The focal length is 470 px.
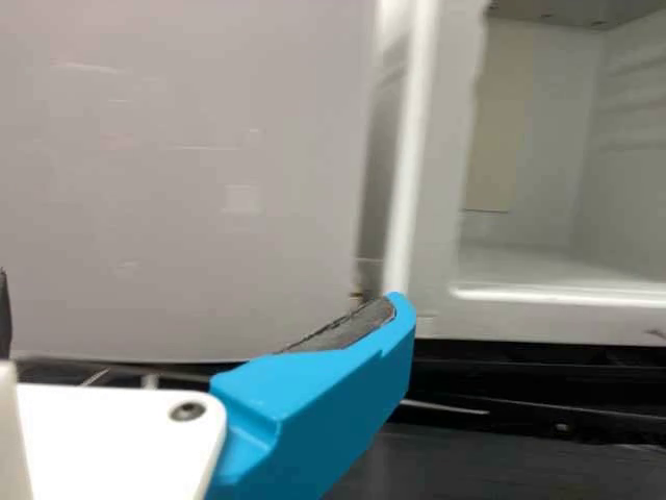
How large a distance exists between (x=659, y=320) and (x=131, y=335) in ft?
1.245

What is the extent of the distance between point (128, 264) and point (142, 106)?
10.6 centimetres

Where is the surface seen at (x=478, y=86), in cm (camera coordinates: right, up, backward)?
(17.3, 19.3, -56.0)

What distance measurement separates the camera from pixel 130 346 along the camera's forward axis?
0.337m

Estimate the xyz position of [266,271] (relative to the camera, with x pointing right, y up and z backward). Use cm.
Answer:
(-4.6, -1.6, -33.1)

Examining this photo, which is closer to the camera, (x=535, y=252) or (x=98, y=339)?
(x=98, y=339)

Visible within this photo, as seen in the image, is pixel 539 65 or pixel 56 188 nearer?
pixel 56 188

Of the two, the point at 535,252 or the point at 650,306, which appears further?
the point at 535,252

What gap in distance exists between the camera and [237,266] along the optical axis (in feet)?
1.079

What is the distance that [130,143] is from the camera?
0.308 m

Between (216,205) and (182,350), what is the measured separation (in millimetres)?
109

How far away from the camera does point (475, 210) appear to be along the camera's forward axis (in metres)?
0.590

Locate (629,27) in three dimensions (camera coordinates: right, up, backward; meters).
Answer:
(0.330, 0.247, -0.522)

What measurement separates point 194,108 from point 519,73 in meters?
0.420

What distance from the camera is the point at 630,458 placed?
0.277m

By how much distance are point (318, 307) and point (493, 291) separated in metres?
0.125

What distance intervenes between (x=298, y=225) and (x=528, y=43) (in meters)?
0.409

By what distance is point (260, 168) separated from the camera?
0.315m

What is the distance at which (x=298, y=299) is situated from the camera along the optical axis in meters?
0.337

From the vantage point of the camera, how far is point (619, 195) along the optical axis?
20.69 inches

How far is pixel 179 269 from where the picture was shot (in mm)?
327
